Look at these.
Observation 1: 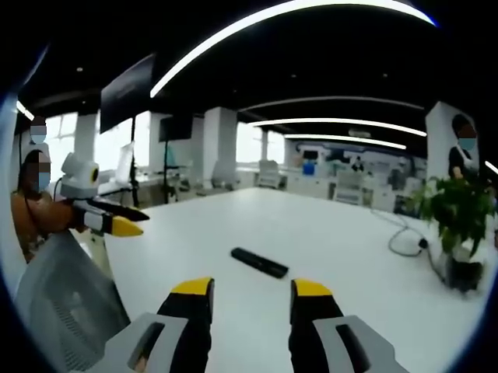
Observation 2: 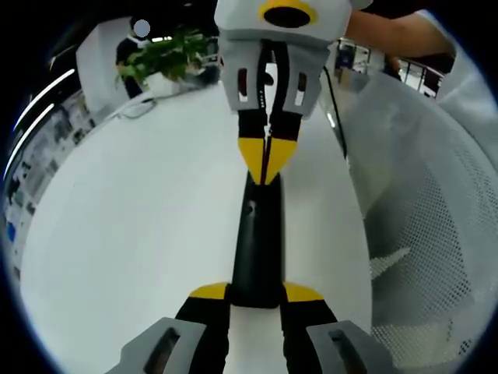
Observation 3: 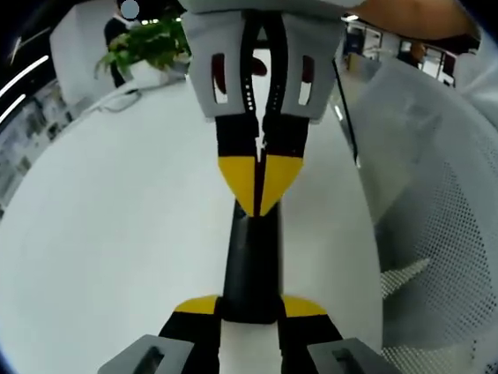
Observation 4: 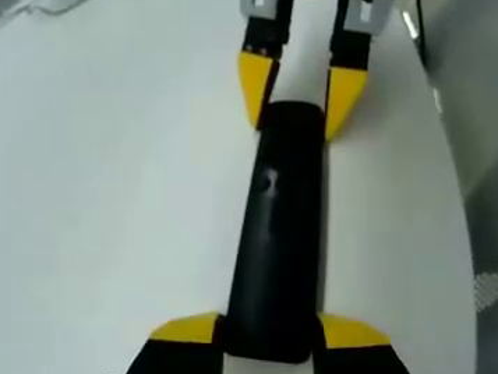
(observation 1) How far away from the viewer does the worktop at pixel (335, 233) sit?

0.54 metres

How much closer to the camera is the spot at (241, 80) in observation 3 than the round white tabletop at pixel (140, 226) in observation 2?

0.07 metres

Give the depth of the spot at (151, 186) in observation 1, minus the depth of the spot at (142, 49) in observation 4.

1.70 metres

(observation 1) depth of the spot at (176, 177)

2.25 metres

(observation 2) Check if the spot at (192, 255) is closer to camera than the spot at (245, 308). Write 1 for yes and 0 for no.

0

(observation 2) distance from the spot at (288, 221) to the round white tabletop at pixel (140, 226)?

0.17 metres

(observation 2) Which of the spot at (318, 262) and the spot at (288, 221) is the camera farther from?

the spot at (288, 221)

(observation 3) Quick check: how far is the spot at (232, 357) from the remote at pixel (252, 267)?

0.07 metres

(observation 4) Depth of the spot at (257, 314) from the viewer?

0.11 metres

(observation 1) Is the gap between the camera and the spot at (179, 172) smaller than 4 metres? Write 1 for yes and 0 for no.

1

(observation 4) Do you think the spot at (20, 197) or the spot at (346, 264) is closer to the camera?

the spot at (346, 264)

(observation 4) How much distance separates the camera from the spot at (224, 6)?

0.33 metres

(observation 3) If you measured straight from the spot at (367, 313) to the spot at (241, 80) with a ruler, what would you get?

0.19 metres

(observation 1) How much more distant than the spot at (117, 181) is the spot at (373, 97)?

1.50 metres

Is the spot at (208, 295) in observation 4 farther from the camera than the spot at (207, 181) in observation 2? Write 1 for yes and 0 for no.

0

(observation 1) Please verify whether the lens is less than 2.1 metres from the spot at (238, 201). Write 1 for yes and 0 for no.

1

